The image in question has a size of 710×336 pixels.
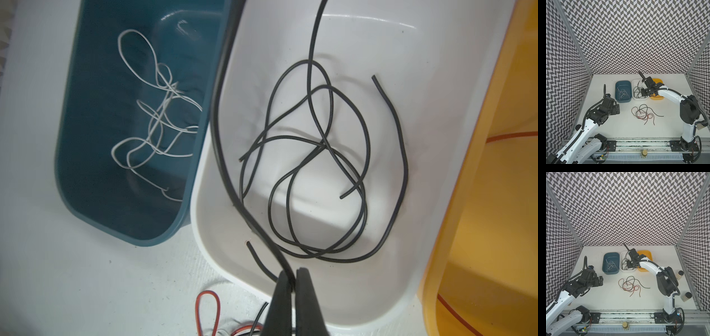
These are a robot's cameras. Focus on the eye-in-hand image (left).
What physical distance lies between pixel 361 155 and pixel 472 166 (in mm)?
76

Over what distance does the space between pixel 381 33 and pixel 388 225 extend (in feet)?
0.513

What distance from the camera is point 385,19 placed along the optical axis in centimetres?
16.3

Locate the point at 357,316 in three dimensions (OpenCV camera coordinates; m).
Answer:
(0.048, 0.090, 0.125)

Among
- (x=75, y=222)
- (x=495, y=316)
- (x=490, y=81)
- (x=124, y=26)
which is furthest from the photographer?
(x=75, y=222)

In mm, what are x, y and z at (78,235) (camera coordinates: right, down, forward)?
(-323, 93, 294)

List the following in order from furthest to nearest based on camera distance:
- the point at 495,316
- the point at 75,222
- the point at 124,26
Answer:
1. the point at 75,222
2. the point at 124,26
3. the point at 495,316

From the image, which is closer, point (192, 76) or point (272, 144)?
point (272, 144)

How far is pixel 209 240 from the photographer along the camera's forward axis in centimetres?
15.0

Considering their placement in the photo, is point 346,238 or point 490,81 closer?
point 490,81

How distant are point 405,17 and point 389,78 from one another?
0.147 ft

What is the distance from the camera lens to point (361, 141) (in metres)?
0.171

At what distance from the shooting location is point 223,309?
0.208m

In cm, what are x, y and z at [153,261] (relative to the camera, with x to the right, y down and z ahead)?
(-17.1, 11.0, 24.4)

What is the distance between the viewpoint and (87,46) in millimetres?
199

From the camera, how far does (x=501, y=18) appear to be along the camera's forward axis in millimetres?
102

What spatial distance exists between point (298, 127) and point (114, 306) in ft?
1.091

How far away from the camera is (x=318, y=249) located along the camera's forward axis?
0.582 feet

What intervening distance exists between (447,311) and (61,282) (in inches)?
19.75

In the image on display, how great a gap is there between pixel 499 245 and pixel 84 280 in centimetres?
49.4

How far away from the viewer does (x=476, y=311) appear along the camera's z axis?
0.148 meters

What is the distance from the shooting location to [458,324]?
5.60 inches

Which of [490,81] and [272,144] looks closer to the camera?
[490,81]
